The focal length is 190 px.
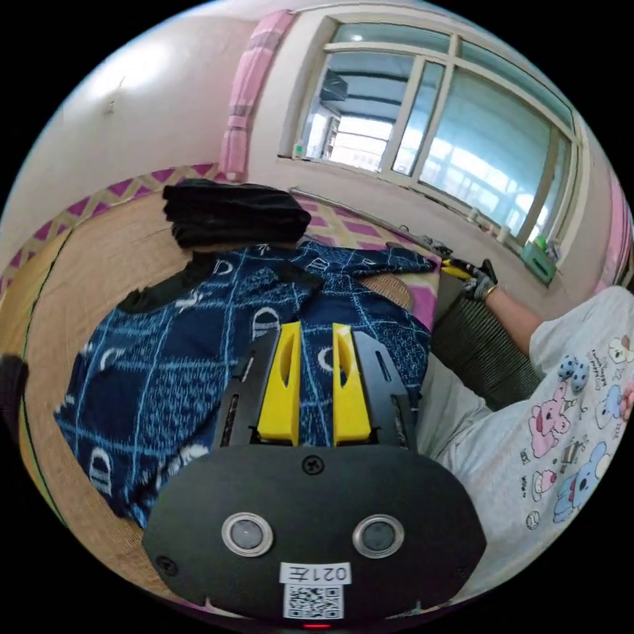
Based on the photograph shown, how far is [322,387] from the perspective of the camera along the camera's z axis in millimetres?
271

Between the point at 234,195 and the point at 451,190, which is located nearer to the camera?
the point at 234,195

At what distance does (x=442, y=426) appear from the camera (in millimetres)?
409

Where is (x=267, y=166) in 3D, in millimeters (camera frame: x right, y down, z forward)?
(-502, -1504, 1362)

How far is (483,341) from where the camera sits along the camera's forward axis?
1006 mm

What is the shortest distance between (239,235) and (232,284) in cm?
23.0

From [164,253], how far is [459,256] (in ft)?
5.097

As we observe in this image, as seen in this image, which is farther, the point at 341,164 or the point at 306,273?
the point at 341,164

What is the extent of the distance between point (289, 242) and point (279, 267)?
0.218 m

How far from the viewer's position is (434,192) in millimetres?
959

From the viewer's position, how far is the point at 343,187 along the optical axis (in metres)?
1.184

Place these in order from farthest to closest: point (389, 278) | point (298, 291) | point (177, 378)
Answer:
point (389, 278), point (298, 291), point (177, 378)

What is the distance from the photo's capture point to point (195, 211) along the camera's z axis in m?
0.430

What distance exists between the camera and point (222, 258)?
44.7cm

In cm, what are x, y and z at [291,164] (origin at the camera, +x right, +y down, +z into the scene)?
(-24.9, -138.3, 125.6)

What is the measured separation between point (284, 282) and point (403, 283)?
416 mm

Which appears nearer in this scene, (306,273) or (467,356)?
(306,273)

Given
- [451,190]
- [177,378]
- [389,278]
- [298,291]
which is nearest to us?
[177,378]

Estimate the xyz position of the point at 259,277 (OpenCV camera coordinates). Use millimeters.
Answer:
(-140, -108, 411)

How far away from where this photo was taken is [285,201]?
1.807ft

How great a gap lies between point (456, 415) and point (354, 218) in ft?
3.896

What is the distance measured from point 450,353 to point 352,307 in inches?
50.52

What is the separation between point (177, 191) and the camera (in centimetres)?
37.2
